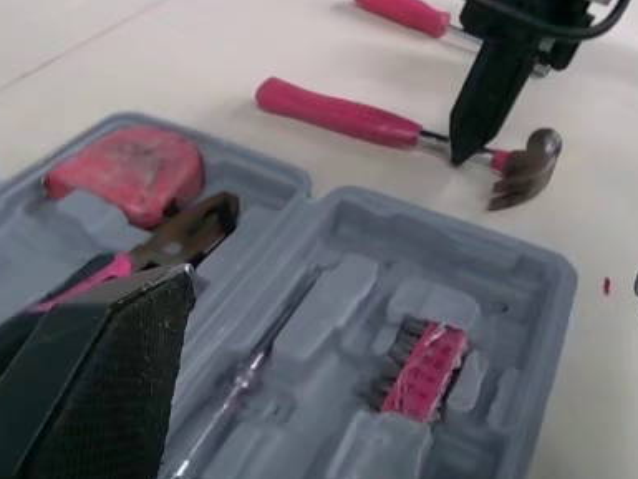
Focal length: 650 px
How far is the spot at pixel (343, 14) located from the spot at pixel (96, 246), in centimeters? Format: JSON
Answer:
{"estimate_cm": 31.5}
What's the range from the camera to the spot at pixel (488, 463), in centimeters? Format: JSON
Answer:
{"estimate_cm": 21.6}
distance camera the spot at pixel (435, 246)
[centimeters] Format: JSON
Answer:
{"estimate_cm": 29.6}
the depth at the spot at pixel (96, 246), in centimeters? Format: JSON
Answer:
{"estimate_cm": 27.7}
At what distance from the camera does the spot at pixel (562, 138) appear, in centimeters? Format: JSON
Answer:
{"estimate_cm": 39.9}
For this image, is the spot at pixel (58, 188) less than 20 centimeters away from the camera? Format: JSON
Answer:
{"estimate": false}
